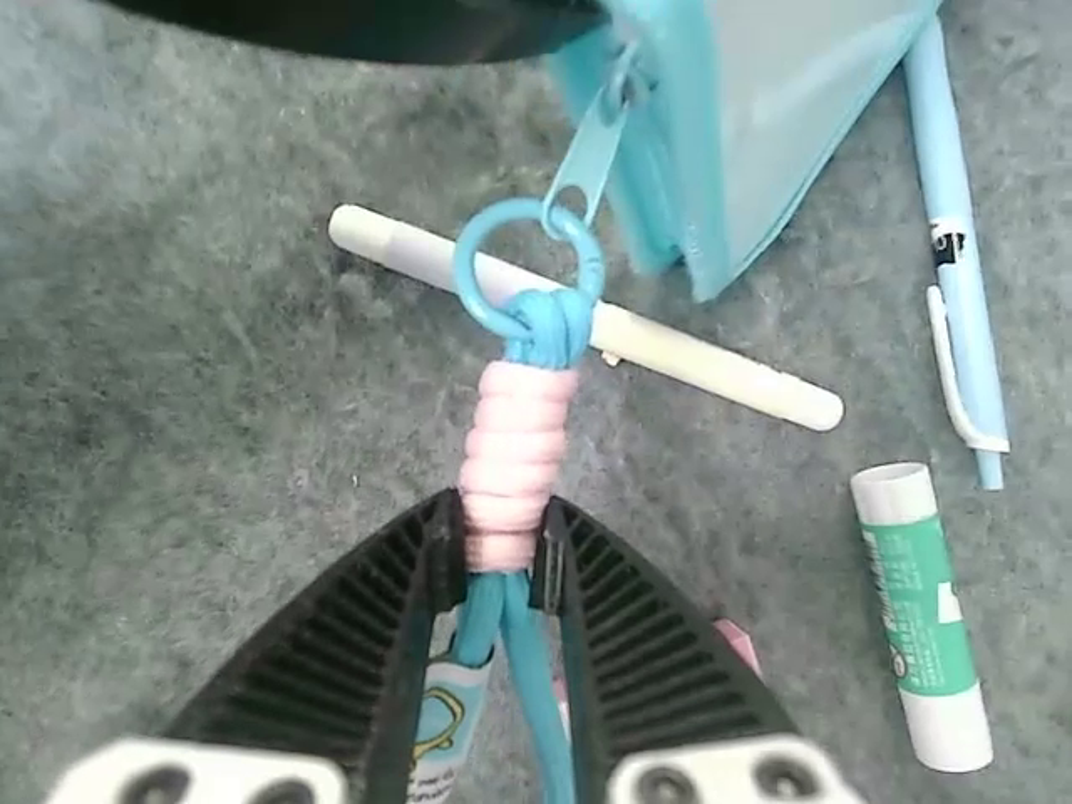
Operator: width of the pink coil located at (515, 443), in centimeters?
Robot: approximately 1.6 centimeters
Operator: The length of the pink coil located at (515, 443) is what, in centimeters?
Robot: approximately 3.5 centimeters
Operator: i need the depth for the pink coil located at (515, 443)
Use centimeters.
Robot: approximately 12.9 centimeters
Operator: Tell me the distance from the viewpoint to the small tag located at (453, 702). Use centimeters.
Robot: approximately 13.7 centimeters
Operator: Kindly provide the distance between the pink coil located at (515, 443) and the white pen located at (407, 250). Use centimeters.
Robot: approximately 8.0 centimeters
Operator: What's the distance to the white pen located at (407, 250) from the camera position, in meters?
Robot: approximately 0.189 meters
